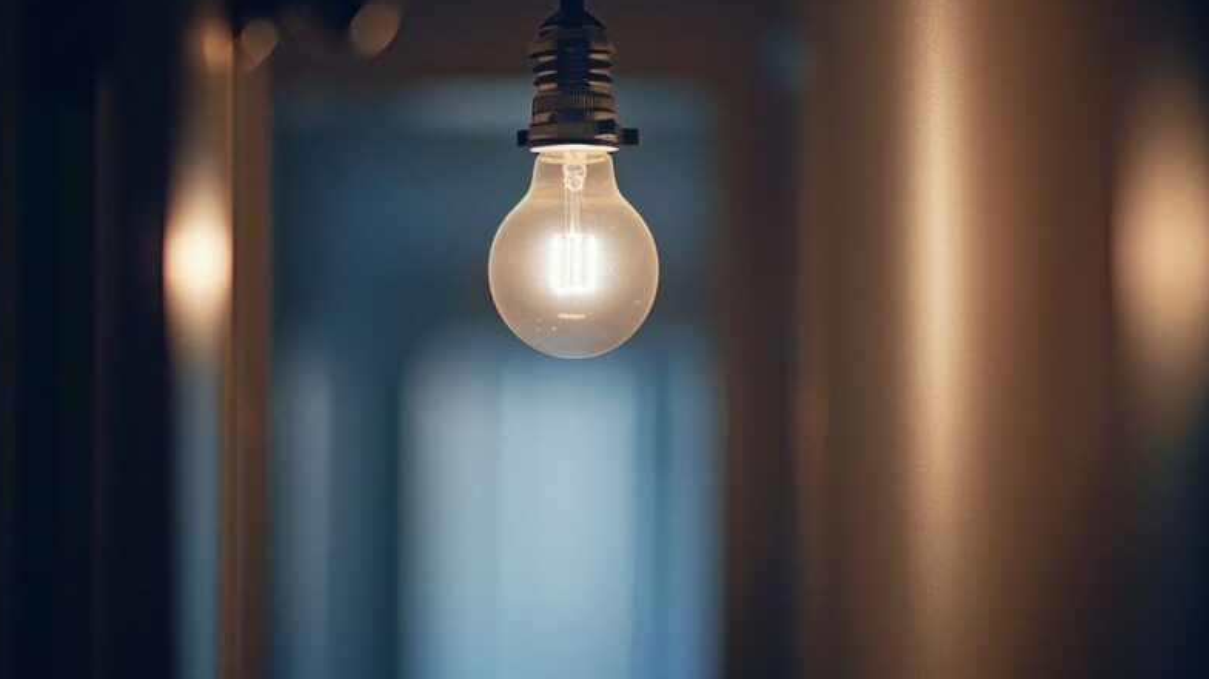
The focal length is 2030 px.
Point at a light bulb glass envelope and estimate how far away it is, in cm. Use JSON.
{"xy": [573, 259], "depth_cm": 75.6}
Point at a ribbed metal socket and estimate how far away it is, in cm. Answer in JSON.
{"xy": [573, 86], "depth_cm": 72.8}
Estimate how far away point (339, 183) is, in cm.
90.9
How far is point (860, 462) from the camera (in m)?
0.852
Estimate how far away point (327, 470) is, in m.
0.904
